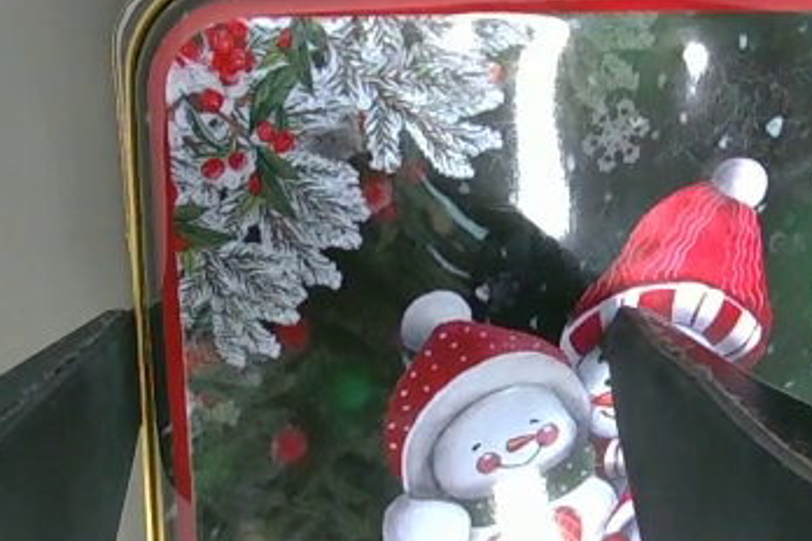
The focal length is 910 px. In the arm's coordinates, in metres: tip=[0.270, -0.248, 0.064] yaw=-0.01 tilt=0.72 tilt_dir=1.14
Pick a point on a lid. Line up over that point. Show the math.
Lid: pixel (591, 239)
Spot straight below the gripper: (376, 333)
Gap right in the picture ≈ 0.032 m
Gap up in the picture ≈ 0.015 m
Picture right, in the arm's axes = (cos(yaw), sin(yaw)) = (cos(-0.01), sin(-0.01)) = (1.000, -0.010)
Picture up, in the arm's axes = (-sin(yaw), cos(yaw)) = (0.010, 1.000)
Move = gap right × picture right + gap up × picture up = 0.032 × (1.000, -0.010) + 0.015 × (0.010, 1.000) = (0.032, 0.015) m
New position = tip + move = (0.270, -0.248) + (0.032, 0.015) = (0.302, -0.233) m
Distance to move = √(0.032² + 0.015²) = 0.035 m
Lined up before the move (within 0.02 m)? 0.035 ≥ 0.02, so no
